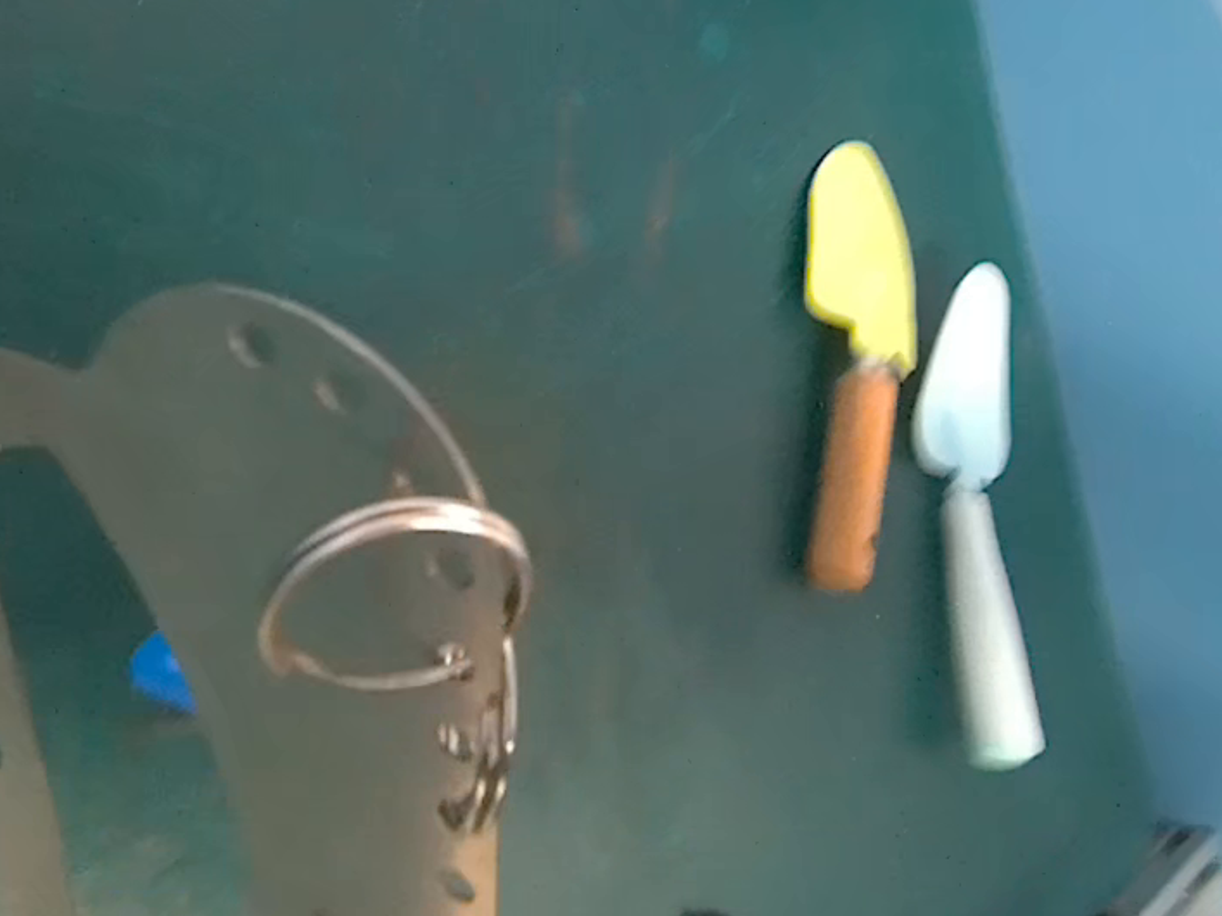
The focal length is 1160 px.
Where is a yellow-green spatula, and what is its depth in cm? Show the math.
Position in the image: (859, 249)
Opposite edges: (858, 142), (864, 584)
Span in the image = sqrt((864 - 858)**2 + (584 - 142)**2) = 442 px
True span ~ 18.1 cm
Depth = focal length * true span / span in the image = 1160 * 18.1 / 442 = 47.5 cm
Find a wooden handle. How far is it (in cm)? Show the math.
Position in the image: (870, 386)
Opposite edges: (836, 591), (871, 361)
Span in the image = sqrt((871 - 836)**2 + (591 - 361)**2) = 233 px
True span ~ 8.3 cm
Depth = focal length * true span / span in the image = 1160 * 8.3 / 233 = 41.3 cm
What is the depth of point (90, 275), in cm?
28.1
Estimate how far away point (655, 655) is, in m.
0.383
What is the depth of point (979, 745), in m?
0.468
